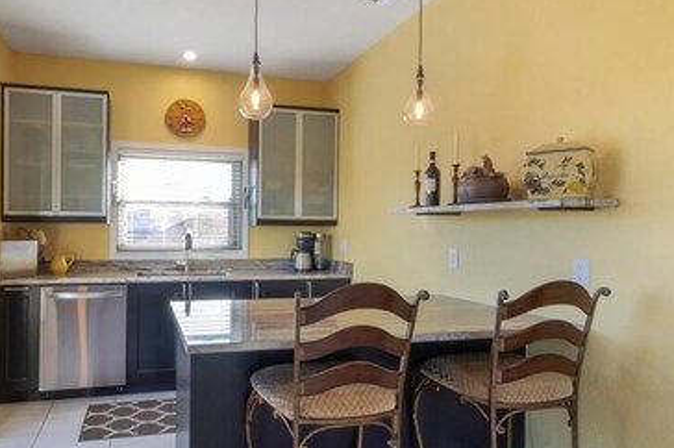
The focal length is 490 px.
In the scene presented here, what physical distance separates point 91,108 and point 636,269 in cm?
370

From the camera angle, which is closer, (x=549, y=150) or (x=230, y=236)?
(x=549, y=150)

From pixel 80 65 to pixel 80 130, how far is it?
0.64 metres

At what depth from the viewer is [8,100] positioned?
11.3ft

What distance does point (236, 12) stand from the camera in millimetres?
3209

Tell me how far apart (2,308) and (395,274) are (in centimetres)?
286

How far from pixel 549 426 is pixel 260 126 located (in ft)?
9.94

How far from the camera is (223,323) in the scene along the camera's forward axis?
2006 millimetres

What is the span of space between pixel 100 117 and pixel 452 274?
2.92 meters

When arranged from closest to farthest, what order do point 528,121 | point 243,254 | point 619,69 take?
point 619,69 < point 528,121 < point 243,254

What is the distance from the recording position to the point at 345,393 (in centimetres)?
167

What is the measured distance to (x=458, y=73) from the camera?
298cm

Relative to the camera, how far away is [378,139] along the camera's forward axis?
3.88 m

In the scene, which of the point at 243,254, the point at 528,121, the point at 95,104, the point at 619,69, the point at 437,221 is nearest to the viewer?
the point at 619,69

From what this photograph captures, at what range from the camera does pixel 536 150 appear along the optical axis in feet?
7.18

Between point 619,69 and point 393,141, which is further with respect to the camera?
point 393,141

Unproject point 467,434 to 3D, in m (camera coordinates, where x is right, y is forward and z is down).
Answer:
(0.58, 2.35, 0.97)

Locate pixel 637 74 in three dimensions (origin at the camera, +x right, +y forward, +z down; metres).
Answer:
(1.09, 2.05, -0.55)

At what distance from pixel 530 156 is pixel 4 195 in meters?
3.58

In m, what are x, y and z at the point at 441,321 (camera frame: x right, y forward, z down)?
(0.43, 2.21, 0.42)

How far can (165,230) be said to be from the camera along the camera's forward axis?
4305mm

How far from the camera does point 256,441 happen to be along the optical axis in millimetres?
1918
